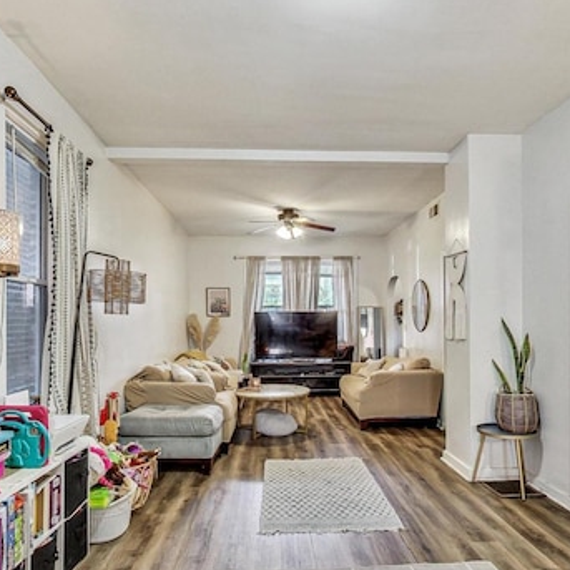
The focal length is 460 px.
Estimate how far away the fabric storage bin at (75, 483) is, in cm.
234.7
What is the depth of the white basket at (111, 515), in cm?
268.8
